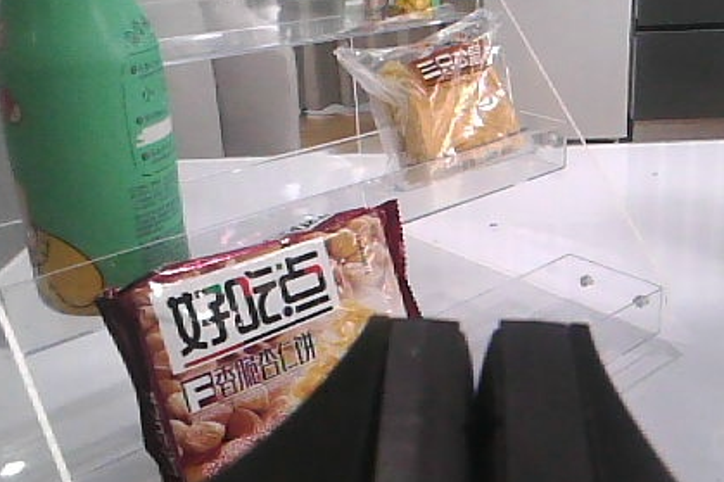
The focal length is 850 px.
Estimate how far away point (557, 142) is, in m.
0.564
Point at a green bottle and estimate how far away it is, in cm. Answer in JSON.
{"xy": [76, 66], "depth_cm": 33.5}
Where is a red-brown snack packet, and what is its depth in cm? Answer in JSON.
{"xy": [227, 337], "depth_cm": 34.8}
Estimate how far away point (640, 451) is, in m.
0.086
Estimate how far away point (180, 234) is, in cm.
38.2
